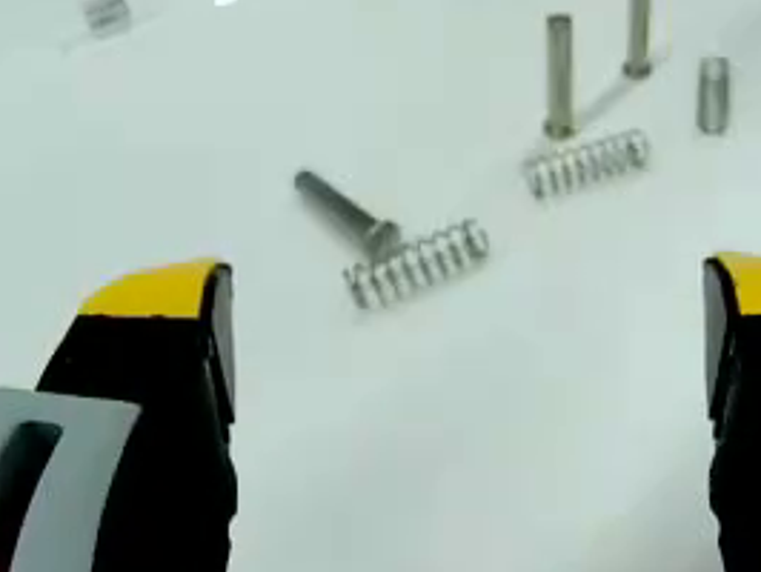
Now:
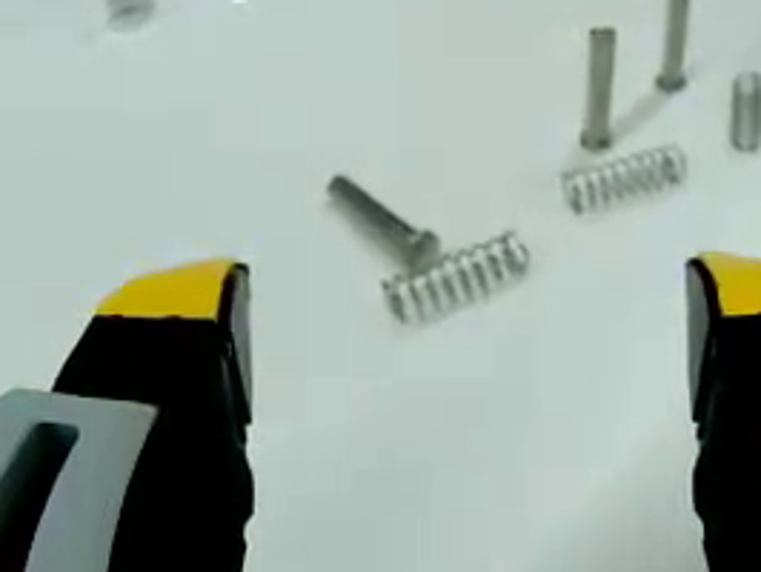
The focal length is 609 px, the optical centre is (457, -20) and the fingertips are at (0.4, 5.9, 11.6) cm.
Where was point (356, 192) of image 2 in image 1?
[321, 185]
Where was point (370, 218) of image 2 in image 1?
[334, 210]
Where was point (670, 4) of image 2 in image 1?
out of view
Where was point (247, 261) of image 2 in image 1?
[229, 261]
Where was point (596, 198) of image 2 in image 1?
[559, 185]
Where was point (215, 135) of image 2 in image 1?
[189, 137]
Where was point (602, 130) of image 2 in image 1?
[565, 117]
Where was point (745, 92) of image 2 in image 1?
[711, 77]
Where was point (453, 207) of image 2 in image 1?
[415, 197]
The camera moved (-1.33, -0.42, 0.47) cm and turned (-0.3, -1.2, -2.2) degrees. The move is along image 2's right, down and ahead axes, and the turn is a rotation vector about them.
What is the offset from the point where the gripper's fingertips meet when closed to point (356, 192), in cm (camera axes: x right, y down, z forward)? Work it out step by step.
In image 1: (321, 185)
Lens distortion: too large to triangulate
Depth ≈ 23.0 cm
Right of the camera ≈ -4.0 cm
Down from the camera ≈ 8.4 cm
From the fingertips = (right, down, depth) - fingertips = (-4.0, 8.4, 23.0) - (0.4, 5.9, 11.6) = (-4.4, 2.5, 11.4) cm
Would closing now pinch that exact spot? no
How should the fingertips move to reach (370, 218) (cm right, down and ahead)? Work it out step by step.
In image 1: (334, 210)
Lens distortion: too large to triangulate
Depth ≈ 21.9 cm
Right of the camera ≈ -3.3 cm
Down from the camera ≈ 9.1 cm
From the fingertips = (right, down, depth) - fingertips = (-3.3, 9.1, 21.9) - (0.4, 5.9, 11.6) = (-3.7, 3.2, 10.3) cm
Would closing now pinch that exact spot? no
